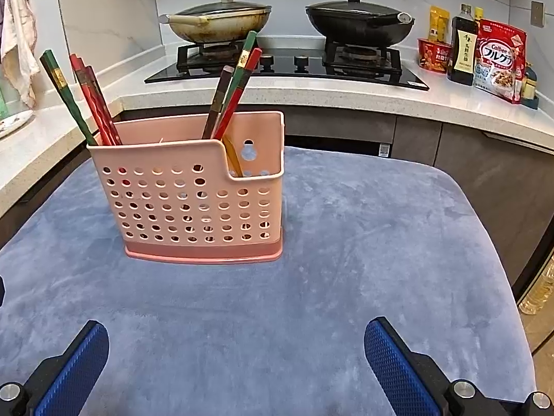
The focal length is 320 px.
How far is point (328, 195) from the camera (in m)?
0.424
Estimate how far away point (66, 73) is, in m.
0.700
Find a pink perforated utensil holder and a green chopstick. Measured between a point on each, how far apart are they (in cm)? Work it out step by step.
Pink perforated utensil holder: at (179, 206), depth ≈ 30.0 cm
Green chopstick: at (48, 59), depth ≈ 20.5 cm
Difference in the image plane ≈ 16.0 cm
Depth difference = 30.0 − 20.5 = 9.5 cm
Straight-line distance = √(difference in the image plane² + depth difference²) = √(16.0² + 9.5²) = 18.6 cm
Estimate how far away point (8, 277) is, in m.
0.343
